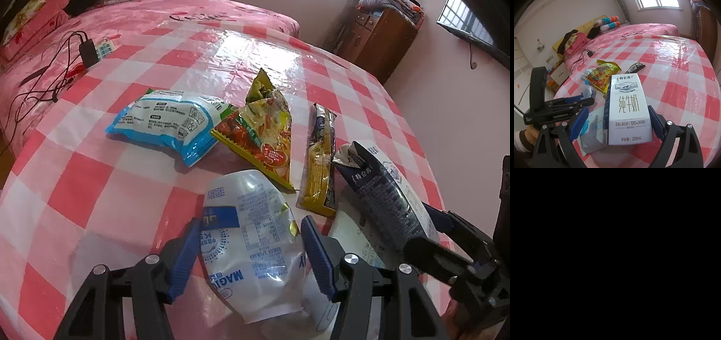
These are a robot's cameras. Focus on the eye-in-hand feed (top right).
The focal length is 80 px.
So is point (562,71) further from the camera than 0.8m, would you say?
Yes.

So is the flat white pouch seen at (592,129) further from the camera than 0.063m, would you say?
Yes.

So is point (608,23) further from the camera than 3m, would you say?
No.

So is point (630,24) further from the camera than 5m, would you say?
No.

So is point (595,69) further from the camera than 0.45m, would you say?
No.

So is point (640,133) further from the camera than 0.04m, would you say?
Yes.

